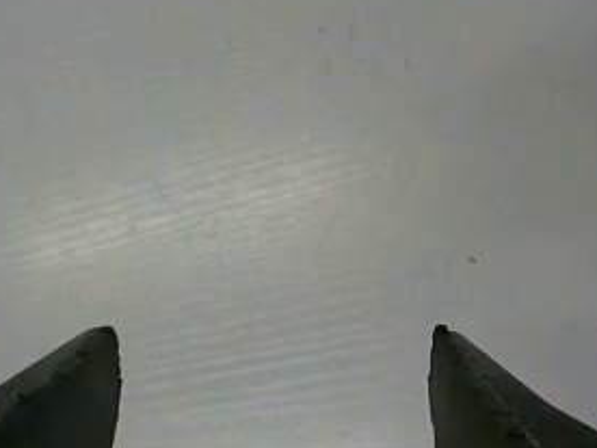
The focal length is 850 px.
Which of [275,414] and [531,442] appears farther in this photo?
[275,414]

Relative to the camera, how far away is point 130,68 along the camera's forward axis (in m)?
0.325

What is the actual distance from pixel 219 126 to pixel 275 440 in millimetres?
116

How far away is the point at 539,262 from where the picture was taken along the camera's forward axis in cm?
27.7

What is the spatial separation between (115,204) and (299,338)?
0.089 m

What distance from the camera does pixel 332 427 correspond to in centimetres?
30.0

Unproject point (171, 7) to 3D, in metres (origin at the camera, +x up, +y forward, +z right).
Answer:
(0.081, 0.319, -0.047)

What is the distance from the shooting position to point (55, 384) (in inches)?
4.42

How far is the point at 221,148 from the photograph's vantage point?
1.026 feet

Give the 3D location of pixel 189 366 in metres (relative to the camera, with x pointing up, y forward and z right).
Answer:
(-0.053, 0.317, -0.041)

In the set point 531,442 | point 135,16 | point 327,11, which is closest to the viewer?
point 531,442

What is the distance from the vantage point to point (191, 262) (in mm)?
317

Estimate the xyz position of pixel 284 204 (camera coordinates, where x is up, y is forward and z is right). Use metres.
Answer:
(0.007, 0.305, -0.005)

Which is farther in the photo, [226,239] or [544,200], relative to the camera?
[226,239]

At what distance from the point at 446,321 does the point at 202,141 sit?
0.362ft

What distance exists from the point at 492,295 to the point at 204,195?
11.0 centimetres

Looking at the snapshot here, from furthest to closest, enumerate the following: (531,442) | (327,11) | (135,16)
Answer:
(135,16) → (327,11) → (531,442)

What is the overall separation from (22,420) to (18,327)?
25.5 centimetres

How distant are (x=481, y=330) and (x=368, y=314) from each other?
0.127 ft

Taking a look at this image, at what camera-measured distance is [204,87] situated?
0.315 meters

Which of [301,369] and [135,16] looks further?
[135,16]

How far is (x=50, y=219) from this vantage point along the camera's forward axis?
1.103 feet

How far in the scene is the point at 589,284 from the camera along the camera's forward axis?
0.272m
